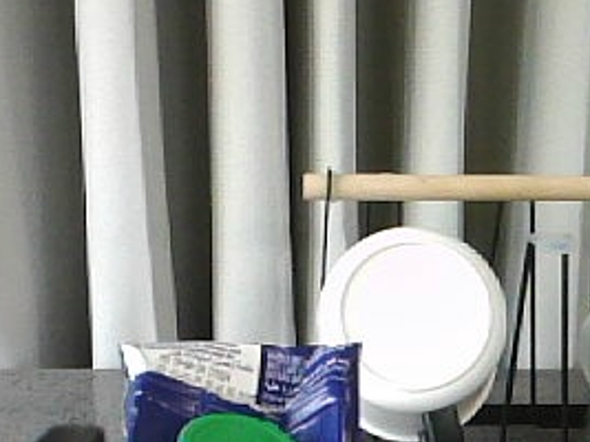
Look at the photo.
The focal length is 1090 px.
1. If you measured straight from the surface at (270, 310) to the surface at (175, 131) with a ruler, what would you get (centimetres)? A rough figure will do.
13 centimetres
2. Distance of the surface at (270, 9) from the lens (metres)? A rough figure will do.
0.66 metres
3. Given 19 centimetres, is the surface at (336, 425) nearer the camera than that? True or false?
false
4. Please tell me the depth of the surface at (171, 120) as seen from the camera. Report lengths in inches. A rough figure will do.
28 inches
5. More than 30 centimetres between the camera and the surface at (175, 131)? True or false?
true
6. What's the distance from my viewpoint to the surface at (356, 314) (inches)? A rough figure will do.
19 inches
